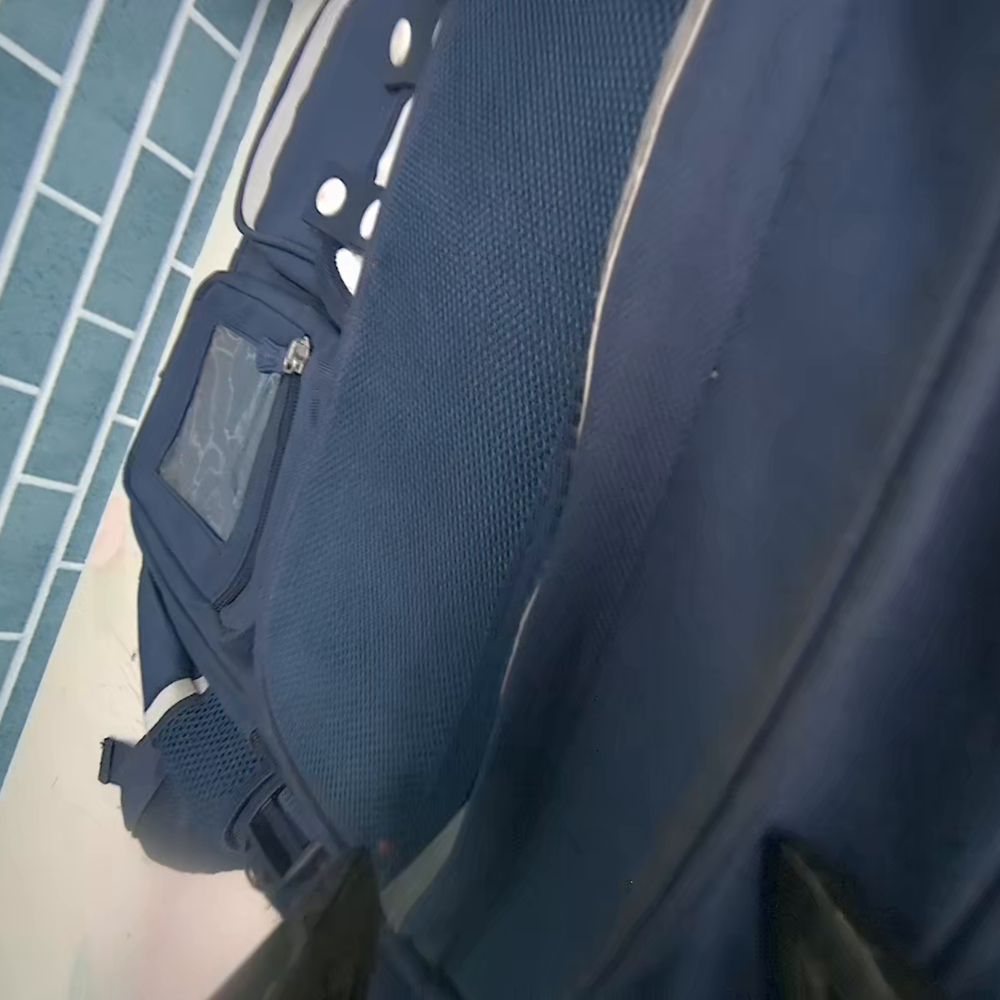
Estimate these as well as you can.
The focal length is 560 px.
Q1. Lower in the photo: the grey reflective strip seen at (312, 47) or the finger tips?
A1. In the photo, the finger tips appear lower than the grey reflective strip seen at (312, 47).

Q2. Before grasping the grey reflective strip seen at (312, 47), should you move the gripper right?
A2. No

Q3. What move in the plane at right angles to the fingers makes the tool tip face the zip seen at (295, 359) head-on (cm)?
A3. You point straight at the zip seen at (295, 359) after moving 10.9 centimetres left and 4.8 centimetres up.

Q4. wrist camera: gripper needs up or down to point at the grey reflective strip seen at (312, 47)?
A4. Judging by the wrist camera, the tool tip reaches alignment with the grey reflective strip seen at (312, 47) by moving up.

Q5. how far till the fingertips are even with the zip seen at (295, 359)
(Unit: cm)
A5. Looking down the gripper's axis, the fingertips are behind the zip seen at (295, 359) by 17.2 centimetres.

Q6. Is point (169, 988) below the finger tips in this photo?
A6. Yes.

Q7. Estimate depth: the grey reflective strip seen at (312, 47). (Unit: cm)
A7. The grey reflective strip seen at (312, 47) lies at roughly 26.2 centimetres from the camera.

